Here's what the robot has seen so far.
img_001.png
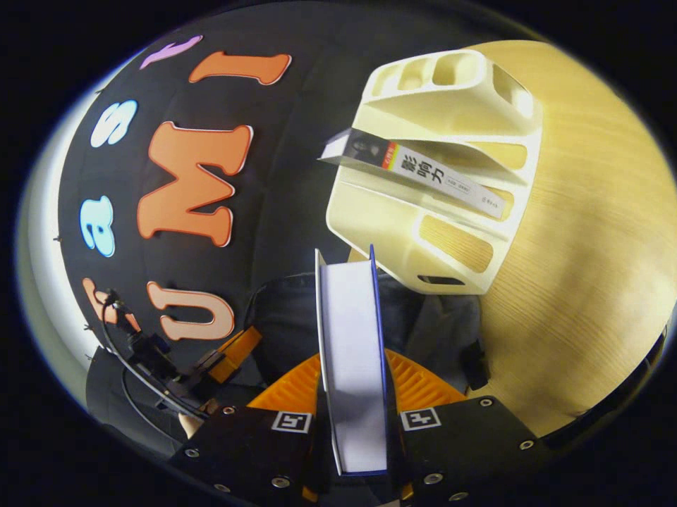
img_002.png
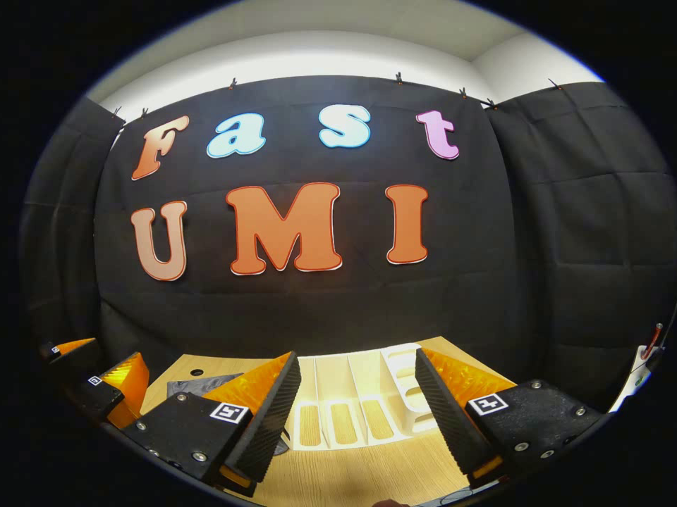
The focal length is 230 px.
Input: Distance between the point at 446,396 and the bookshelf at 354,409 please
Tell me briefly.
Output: It comes to 53.2 cm.
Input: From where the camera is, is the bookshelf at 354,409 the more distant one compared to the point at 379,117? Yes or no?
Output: No
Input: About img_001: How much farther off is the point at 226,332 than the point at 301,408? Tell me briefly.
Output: Just about 58.6 cm.
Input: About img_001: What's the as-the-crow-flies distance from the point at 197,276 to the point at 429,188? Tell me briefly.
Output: Looks like 67.3 cm.
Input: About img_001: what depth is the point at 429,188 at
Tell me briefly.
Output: Maybe 22.6 cm.
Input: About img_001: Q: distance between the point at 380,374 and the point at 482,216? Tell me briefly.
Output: Approximately 29.3 cm.
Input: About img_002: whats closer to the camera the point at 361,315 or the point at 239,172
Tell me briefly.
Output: Looks like the point at 239,172.
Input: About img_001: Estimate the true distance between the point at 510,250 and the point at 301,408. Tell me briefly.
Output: That's roughly 29.7 cm.
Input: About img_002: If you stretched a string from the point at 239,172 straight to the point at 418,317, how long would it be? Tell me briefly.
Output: 87.0 cm
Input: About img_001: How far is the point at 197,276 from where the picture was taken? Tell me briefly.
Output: I'd estimate 59.6 cm.
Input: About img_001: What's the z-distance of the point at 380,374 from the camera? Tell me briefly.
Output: About 10.1 cm from the camera.
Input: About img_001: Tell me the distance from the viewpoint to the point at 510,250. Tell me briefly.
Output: I'd say 23.0 cm.
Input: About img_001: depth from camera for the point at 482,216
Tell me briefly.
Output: I'd say 27.8 cm.
